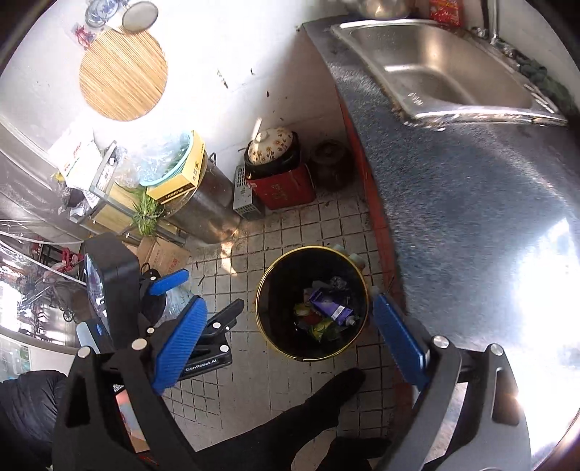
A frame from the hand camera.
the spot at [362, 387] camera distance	722 mm
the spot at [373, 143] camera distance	214 mm
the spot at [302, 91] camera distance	810 mm
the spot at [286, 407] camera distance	785 mm
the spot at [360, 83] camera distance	262 mm
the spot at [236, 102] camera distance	838 mm
